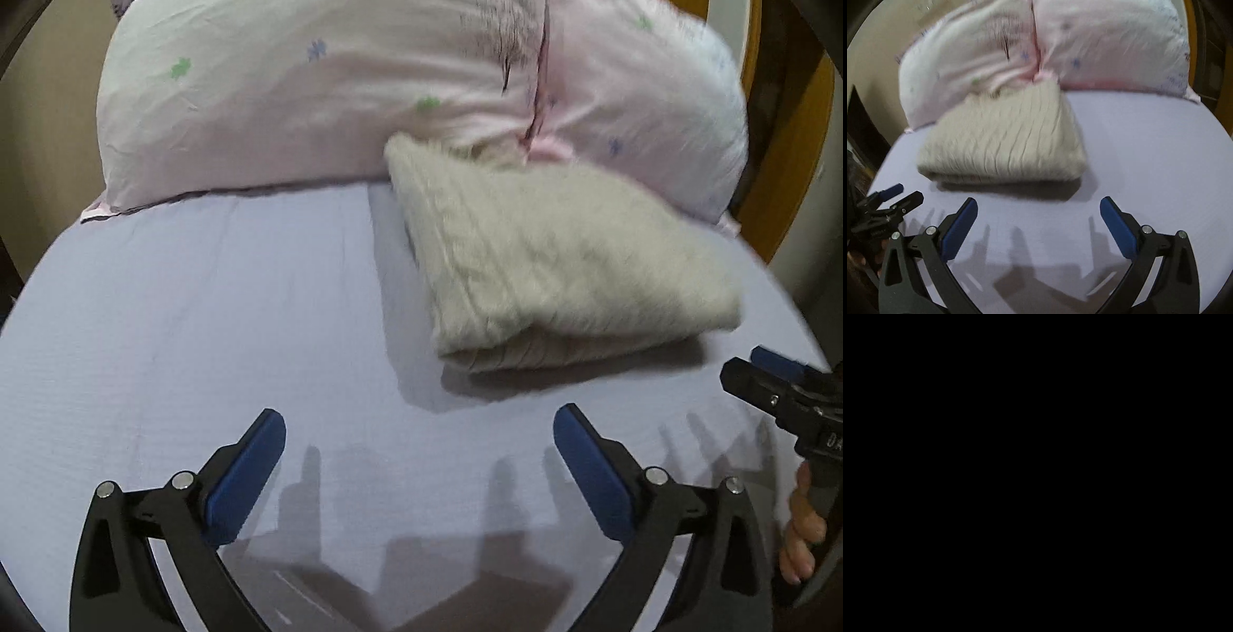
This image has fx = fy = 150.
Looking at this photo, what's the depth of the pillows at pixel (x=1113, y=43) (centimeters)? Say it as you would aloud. nineteen centimetres
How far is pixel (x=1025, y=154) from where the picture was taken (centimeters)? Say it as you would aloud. thirteen centimetres
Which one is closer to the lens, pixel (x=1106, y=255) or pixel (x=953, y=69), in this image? pixel (x=1106, y=255)
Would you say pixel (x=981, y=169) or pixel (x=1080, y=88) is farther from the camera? pixel (x=1080, y=88)
